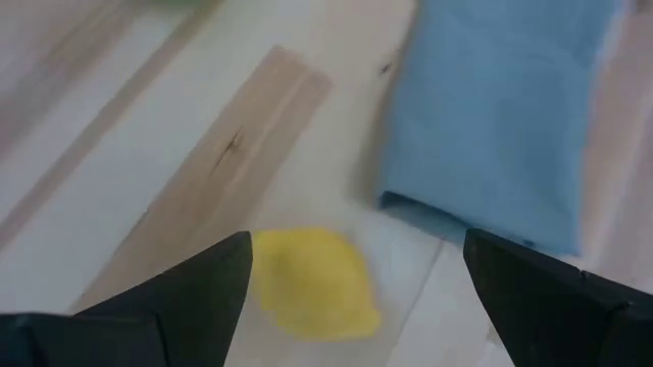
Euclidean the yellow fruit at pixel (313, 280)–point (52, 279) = 4.3 inches
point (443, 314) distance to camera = 6.6 inches
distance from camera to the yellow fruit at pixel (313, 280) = 5.8 inches
